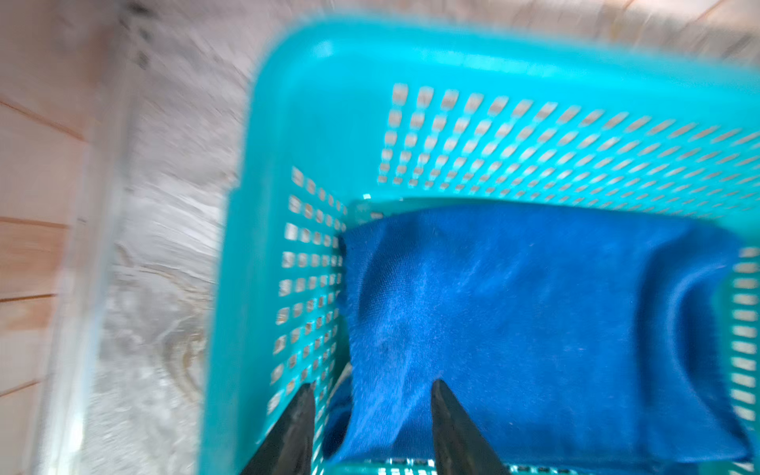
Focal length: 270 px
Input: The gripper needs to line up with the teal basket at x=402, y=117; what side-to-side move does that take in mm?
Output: right by 13 mm
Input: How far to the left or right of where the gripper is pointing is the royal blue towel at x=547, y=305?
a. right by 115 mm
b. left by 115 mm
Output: a. right by 115 mm
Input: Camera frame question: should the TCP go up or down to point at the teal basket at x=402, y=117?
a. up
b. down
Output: a. up
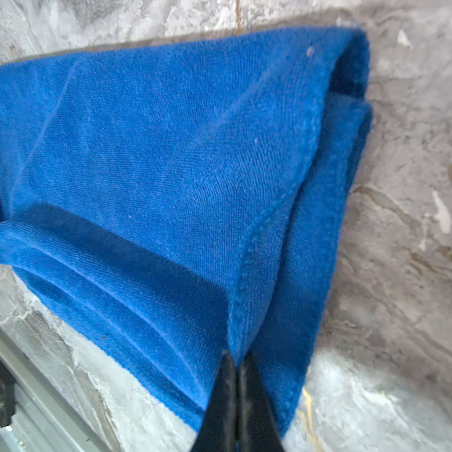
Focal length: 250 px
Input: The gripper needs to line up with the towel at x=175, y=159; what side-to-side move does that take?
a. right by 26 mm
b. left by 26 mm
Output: b. left by 26 mm
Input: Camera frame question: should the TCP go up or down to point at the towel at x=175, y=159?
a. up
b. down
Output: a. up
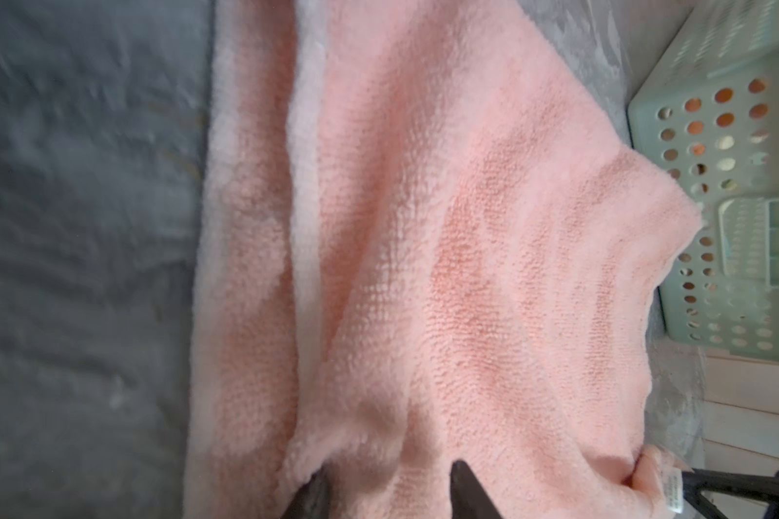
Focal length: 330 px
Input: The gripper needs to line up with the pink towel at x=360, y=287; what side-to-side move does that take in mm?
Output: left by 7 mm
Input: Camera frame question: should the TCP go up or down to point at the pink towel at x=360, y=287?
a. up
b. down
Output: a. up
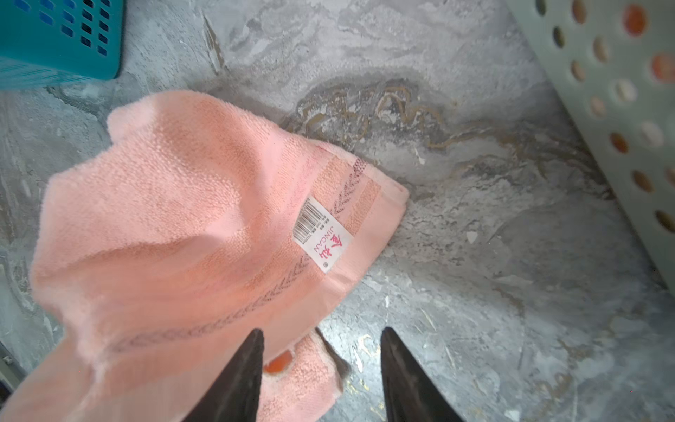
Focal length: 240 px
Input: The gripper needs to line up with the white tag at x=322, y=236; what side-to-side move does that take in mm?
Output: right by 2 mm
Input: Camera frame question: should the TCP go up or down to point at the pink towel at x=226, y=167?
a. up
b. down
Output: a. up
